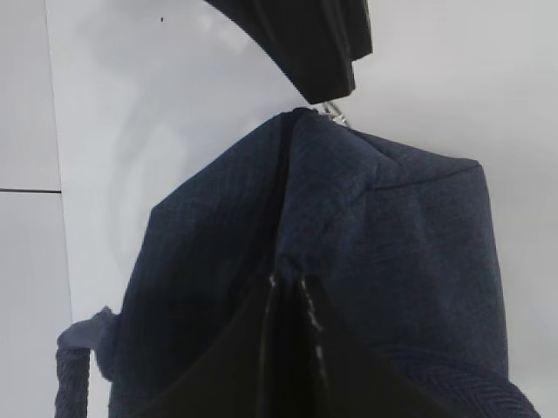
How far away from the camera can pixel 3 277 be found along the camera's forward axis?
0.466 m

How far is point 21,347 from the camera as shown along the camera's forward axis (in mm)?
450

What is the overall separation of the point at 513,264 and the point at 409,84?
0.119 m

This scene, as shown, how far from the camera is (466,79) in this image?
0.245 meters

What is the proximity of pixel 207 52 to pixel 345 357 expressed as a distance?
1.040 feet

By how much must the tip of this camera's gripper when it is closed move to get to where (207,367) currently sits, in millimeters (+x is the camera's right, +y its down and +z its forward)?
(-15, -3, -46)

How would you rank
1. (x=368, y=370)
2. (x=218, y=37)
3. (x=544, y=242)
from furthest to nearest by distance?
1. (x=218, y=37)
2. (x=544, y=242)
3. (x=368, y=370)

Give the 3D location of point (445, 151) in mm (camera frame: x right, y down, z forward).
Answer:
(94, -27, 249)

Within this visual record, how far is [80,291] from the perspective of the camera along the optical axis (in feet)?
1.386

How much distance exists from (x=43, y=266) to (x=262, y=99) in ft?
0.954

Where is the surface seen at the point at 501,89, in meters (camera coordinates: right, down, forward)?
(0.120, -0.059, 0.236)

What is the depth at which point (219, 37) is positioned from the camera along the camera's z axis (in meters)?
0.343

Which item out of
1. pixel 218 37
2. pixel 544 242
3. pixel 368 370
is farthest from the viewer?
pixel 218 37

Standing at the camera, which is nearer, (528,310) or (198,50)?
(528,310)

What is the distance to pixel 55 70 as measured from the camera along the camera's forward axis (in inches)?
17.90

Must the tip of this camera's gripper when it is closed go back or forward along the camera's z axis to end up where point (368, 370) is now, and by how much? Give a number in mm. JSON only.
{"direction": "back", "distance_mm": 46}

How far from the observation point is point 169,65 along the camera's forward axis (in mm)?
371

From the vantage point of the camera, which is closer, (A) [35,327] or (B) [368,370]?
(B) [368,370]

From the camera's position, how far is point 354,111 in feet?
0.920

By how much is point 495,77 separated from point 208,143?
0.683ft

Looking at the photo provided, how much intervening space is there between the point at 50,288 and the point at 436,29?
411mm

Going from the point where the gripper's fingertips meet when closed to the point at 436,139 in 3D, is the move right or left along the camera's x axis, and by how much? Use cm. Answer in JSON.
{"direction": "right", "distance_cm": 8.8}

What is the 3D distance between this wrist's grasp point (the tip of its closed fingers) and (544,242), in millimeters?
168

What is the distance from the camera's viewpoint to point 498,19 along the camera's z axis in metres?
0.238

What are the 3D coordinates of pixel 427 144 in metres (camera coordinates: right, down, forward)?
(0.086, -0.031, 0.254)

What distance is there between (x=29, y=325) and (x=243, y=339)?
1.482 ft
